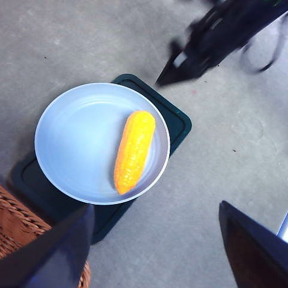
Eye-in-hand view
Input: Give the lateral move that would center the gripper on the orange-yellow corn at (133, 151). Give it in cm. No need to be exact. Tell me briefly.
Output: 4 centimeters to the left to line up with the orange-yellow corn at (133, 151).
Input: Measured only along the gripper's pointing direction, how far away from the fingertips is the orange-yellow corn at (133, 151)? Give it in cm. No need to be exact. Tell me briefly.
Output: The orange-yellow corn at (133, 151) is 28 centimeters ahead.
Input: If I'm looking through this camera, how far away is the flat black tray at (174, 114)? Give it in cm. No need to be exact. Tell me briefly.
Output: 50 centimeters or so.
Input: distance from fingertips to the light-blue plate at (75, 138)? Give it in cm. No need to be exact. Tell me briefly.
Output: approx 35 centimeters
Input: is it lined up with the flat black tray at (174, 114) within 4 centimeters or not
Answer yes or no.
Output: No
